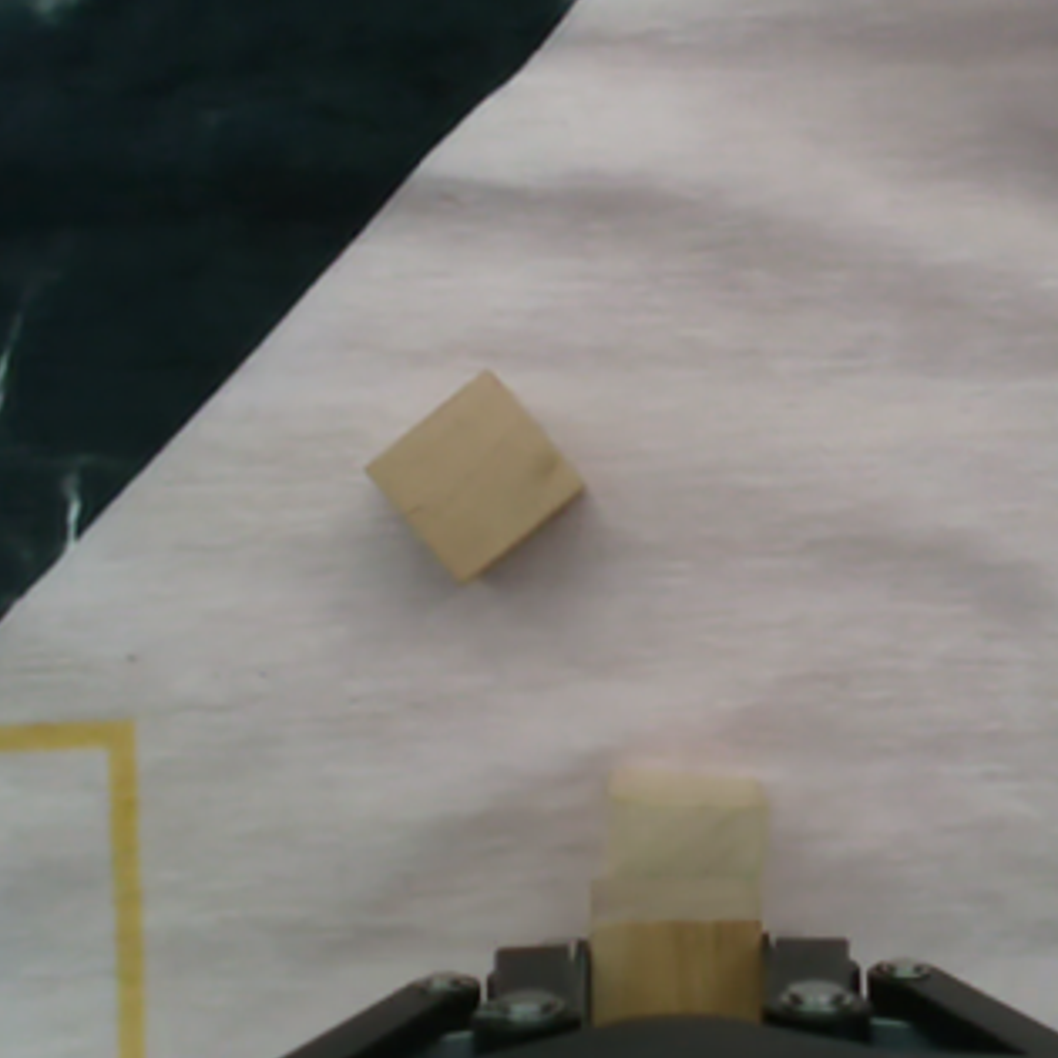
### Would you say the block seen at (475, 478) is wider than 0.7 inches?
yes

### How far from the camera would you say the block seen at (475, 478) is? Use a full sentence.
Looking through the camera, the block seen at (475, 478) is about 11.2 inches away.

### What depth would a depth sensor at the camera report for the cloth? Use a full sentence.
The range from the camera to the cloth is 12.4 inches.

